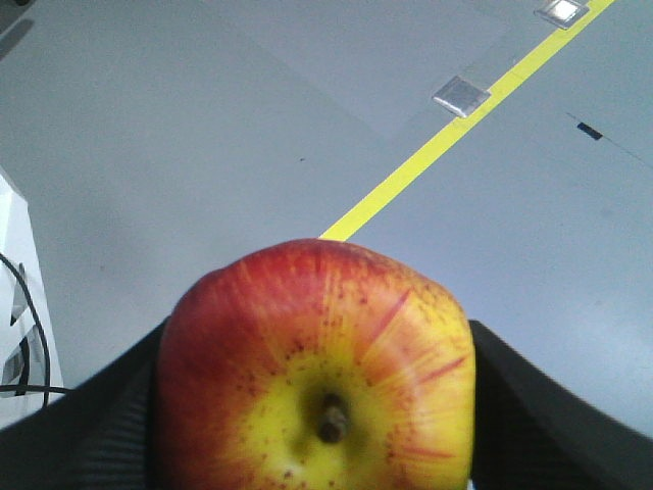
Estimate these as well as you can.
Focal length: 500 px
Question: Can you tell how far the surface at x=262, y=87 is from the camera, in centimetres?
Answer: about 155.7 centimetres

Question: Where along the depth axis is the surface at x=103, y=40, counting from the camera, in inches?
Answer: about 68.4 inches

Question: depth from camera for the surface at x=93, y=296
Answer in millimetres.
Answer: about 1272 millimetres

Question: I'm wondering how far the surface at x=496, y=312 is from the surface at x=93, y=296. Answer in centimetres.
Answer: about 97.8 centimetres

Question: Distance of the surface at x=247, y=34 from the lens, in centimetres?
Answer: about 168.2 centimetres

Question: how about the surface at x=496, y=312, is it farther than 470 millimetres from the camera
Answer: yes

